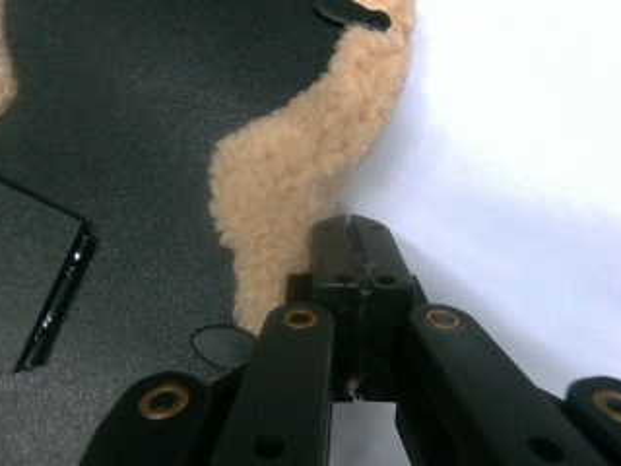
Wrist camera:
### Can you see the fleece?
Yes.

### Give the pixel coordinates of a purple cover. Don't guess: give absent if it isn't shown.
absent

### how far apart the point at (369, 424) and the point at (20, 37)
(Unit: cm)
13.5 cm.

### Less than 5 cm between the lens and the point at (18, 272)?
No.

